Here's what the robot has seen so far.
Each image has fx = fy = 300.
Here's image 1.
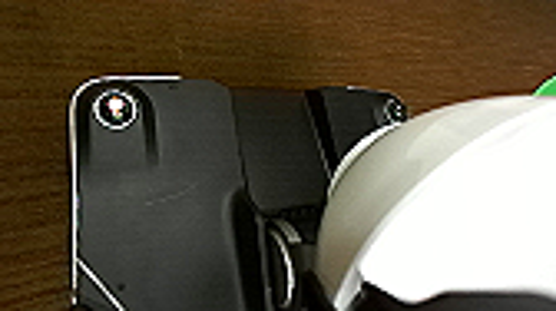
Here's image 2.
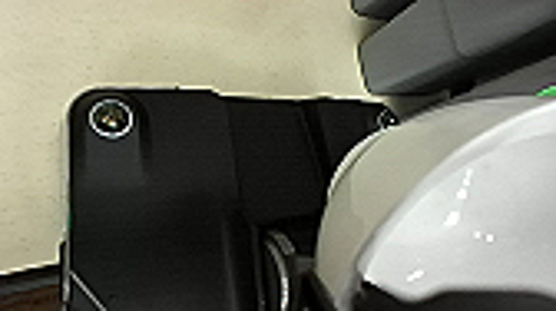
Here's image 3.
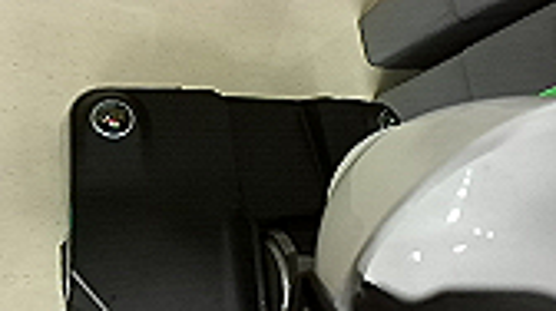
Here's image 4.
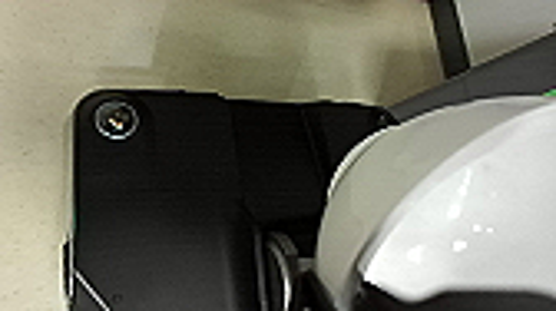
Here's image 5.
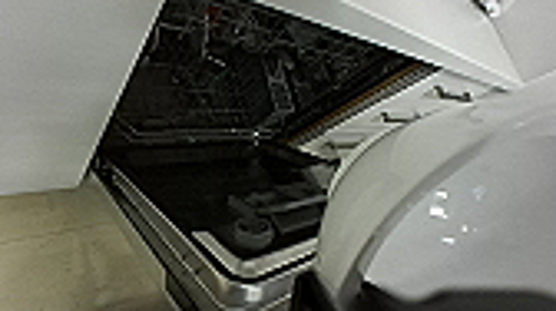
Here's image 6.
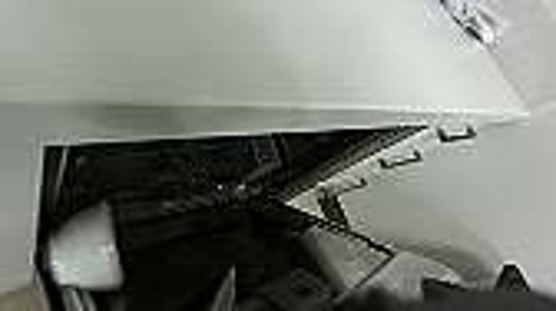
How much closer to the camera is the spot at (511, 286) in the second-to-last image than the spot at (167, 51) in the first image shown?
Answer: 23 in
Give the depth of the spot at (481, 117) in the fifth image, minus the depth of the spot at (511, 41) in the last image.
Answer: -29 in
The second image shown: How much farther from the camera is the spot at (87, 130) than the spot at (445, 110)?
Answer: 10 in
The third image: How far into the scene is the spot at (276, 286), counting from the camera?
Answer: 16 in
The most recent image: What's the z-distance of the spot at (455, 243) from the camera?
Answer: 40 in
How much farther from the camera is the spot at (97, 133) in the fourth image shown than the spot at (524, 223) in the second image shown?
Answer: 10 in
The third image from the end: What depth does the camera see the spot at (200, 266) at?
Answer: 16 in
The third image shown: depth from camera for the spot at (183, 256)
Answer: 16 in
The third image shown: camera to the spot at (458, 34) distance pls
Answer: 35 in
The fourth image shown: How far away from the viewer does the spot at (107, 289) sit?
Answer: 15 in
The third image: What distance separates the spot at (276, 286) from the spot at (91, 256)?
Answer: 9 in
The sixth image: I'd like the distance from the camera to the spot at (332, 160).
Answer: 36 in
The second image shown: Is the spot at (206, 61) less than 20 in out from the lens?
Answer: No
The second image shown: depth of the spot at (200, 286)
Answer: 16 in
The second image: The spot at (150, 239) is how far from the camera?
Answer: 16 in
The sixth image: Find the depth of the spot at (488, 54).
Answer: 34 in
